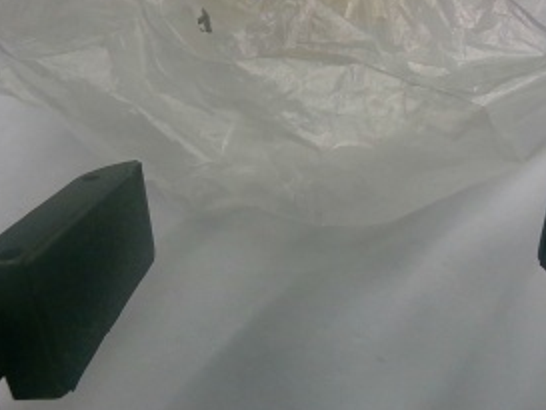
how far is the surface at (11, 333) from the surface at (357, 349) in real life
Use m.

0.089 metres

how far is the surface at (183, 281) from the surface at (325, 245) in real life
Use m.

0.046 metres

how far is the surface at (365, 329) from the surface at (423, 263) in real life
Use m.

0.029 metres

Camera-to-surface at (357, 349) range (m)?

0.126 metres

I'd like the distance from the camera to the surface at (365, 329). Use m.

0.128 metres

